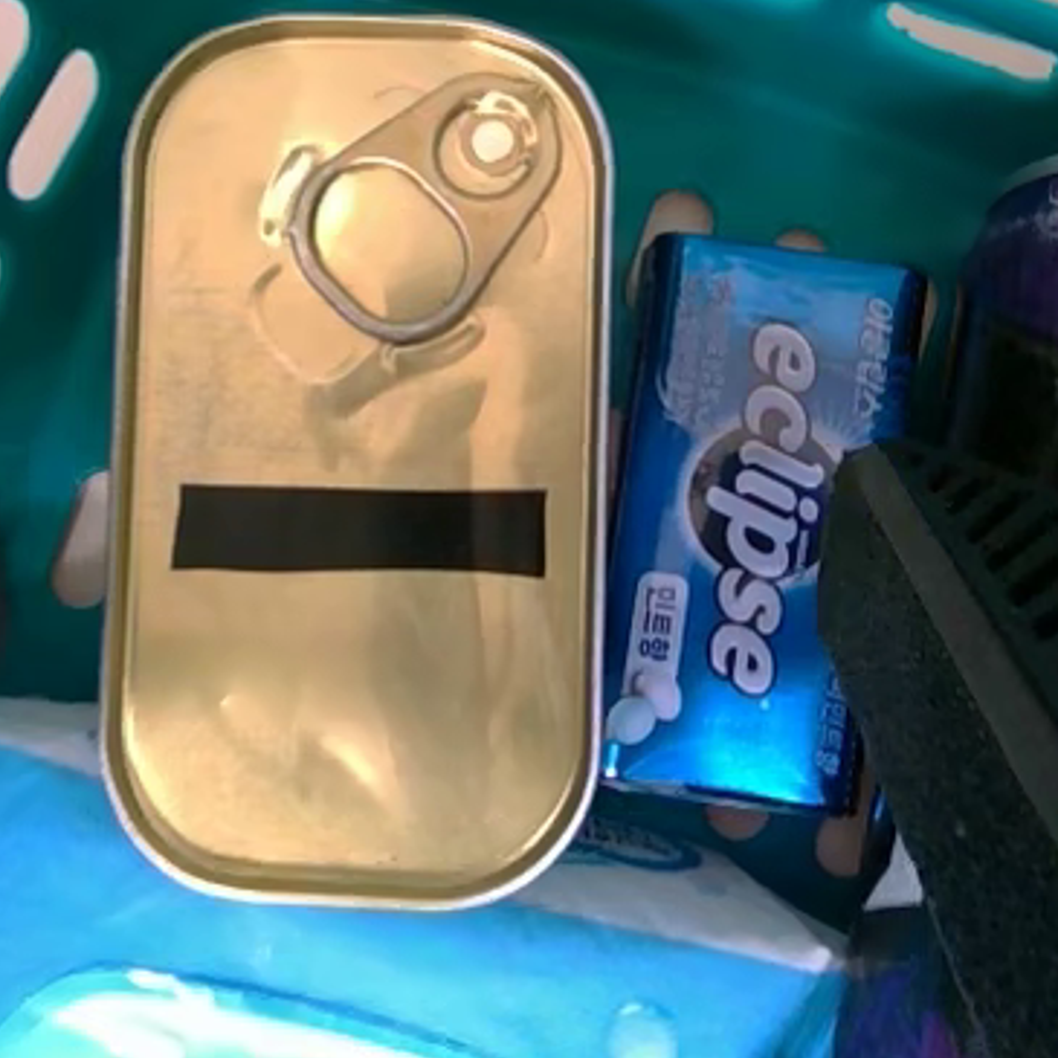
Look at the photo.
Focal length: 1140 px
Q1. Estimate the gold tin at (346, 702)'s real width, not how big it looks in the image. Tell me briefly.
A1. Something like 5.8 centimetres.

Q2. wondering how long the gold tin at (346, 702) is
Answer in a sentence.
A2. I'd put the gold tin at (346, 702) at 10.2 centimetres.

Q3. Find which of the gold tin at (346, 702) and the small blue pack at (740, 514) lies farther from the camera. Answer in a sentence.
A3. The small blue pack is further away.

